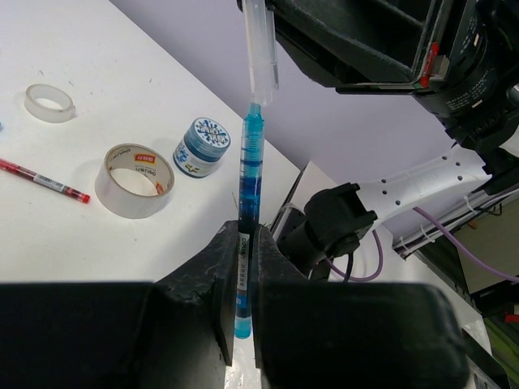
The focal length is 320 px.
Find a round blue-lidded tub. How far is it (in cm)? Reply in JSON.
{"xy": [206, 141], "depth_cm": 45.1}
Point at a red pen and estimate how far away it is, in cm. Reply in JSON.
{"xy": [8, 166], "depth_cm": 33.2}
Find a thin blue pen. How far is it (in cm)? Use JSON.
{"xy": [253, 137], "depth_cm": 13.1}
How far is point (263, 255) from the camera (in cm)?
10.3
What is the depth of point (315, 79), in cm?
16.9
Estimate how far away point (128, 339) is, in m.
0.032
